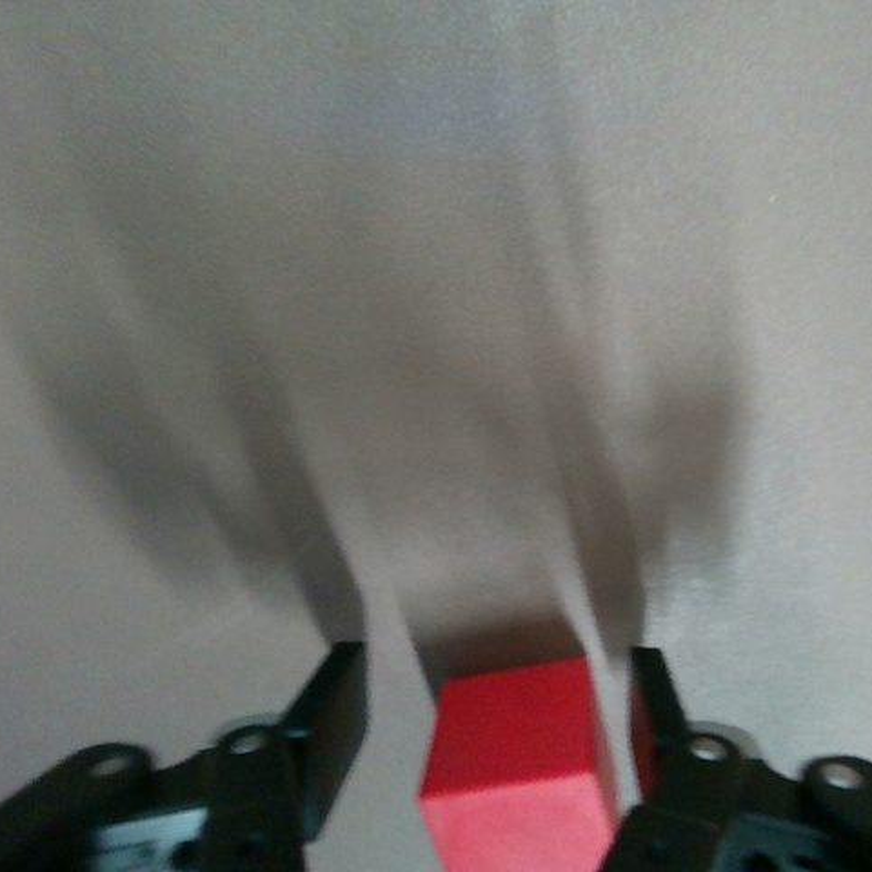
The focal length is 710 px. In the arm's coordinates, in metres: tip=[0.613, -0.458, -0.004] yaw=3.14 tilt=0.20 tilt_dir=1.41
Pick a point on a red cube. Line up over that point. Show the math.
Red cube: at (520, 756)
Going straight down, the gripper lands at: (497, 709)
Offset right in the image ≈ 0.007 m
Offset up in the image ≈ 0.014 m, ignoring height (the point only appears below the landing spot because of the viewpoint)
Image right, in the arm's axes = (cos(yaw), sin(yaw)) = (cos(3.14), sin(3.14)) = (-1.000, 0.002)
Image up, in the arm's axes = (-sin(yaw), cos(yaw)) = (-0.002, -1.000)
Move = offset right * image right + offset up * image up = 0.007 * (-1.000, 0.002) + 0.014 * (-0.002, -1.000) = (-0.007, -0.014) m
Goal = tip + move = (0.613, -0.458) + (-0.007, -0.014) = (0.606, -0.472) m
Distance to move = sqrt((-0.007)^2 + (-0.014)^2) = 0.016 m
Already lined up (within 0.02 m)? 0.016 < 0.02, so yes
